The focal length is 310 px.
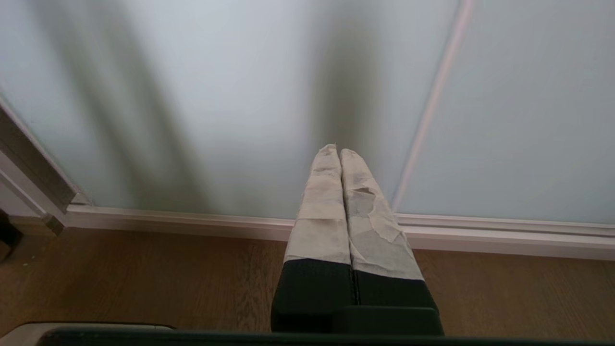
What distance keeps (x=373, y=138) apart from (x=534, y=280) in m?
0.651

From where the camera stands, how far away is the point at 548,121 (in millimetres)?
569

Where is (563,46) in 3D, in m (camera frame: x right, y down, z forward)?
(0.383, -0.189, 0.471)

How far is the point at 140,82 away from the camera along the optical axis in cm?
55.4

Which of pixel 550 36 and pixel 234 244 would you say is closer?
pixel 550 36

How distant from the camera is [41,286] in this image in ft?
2.576

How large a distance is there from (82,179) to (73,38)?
394 millimetres

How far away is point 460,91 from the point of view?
0.538 m

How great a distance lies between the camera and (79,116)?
61.9cm

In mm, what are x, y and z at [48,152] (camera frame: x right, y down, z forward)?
(-589, -45, 705)

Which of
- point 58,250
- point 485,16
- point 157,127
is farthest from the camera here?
point 58,250

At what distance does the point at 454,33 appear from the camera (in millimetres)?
466

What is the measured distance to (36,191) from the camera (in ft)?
2.573

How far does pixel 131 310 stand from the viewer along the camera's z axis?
2.446 feet

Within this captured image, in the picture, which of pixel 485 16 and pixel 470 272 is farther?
pixel 470 272

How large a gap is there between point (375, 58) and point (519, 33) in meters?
0.211

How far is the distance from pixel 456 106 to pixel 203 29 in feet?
1.458

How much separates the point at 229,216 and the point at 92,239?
1.316 feet

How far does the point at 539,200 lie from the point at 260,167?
658mm

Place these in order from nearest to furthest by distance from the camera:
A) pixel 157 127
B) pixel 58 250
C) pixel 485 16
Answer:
1. pixel 485 16
2. pixel 157 127
3. pixel 58 250

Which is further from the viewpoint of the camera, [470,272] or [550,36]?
[470,272]

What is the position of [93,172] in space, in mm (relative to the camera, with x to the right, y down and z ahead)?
(-514, -1, 745)

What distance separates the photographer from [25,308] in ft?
2.459
